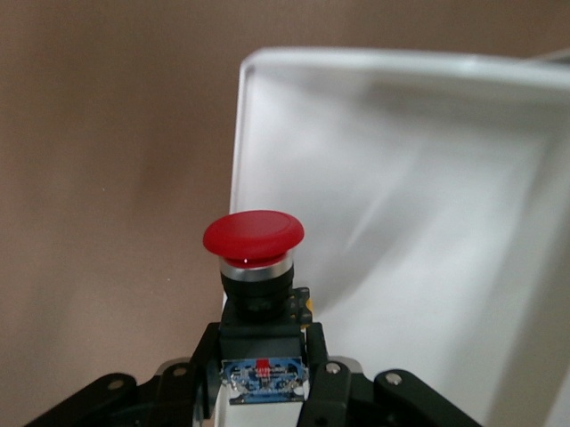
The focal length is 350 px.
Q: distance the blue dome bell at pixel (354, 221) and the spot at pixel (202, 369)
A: The camera can't see the blue dome bell from here.
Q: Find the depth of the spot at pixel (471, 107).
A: ~0.24 m
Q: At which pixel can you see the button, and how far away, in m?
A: (254, 258), 0.12 m
